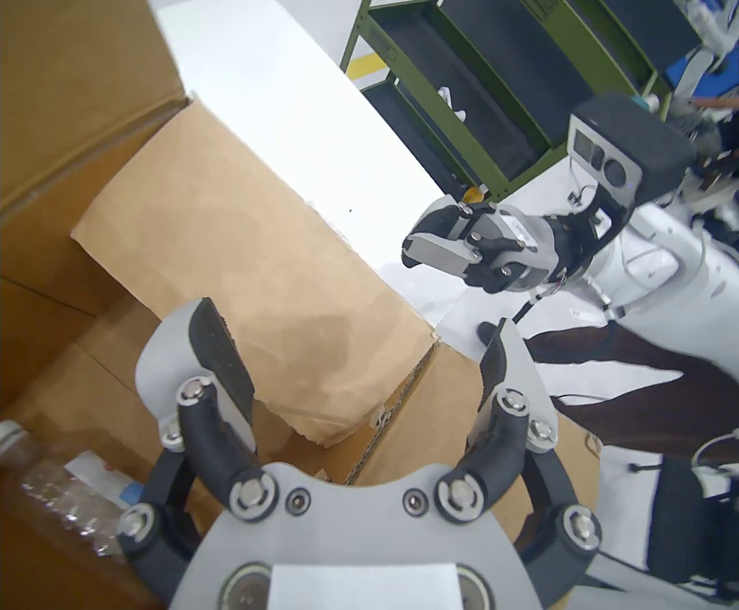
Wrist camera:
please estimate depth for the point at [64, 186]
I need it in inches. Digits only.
5.6
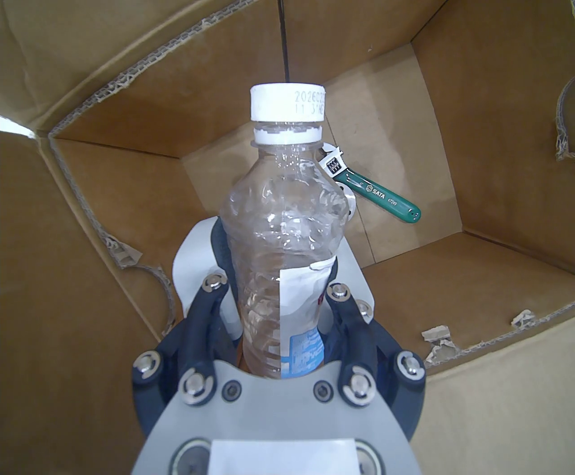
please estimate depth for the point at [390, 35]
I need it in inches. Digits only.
7.6
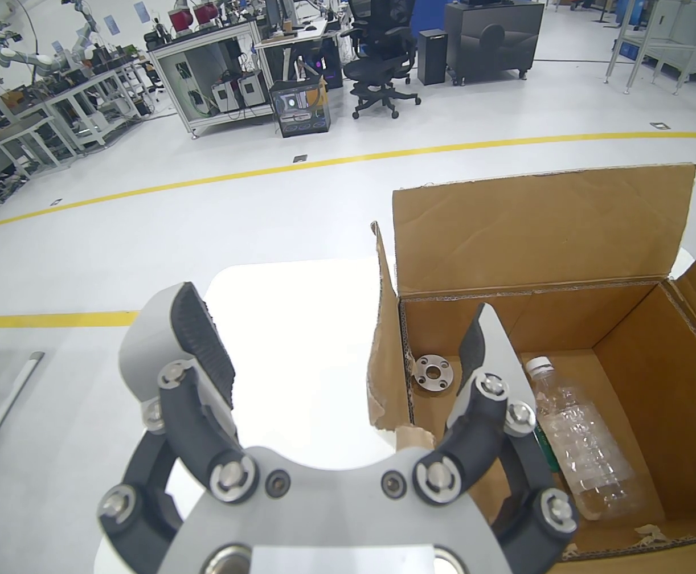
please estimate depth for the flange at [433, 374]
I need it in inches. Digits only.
16.0
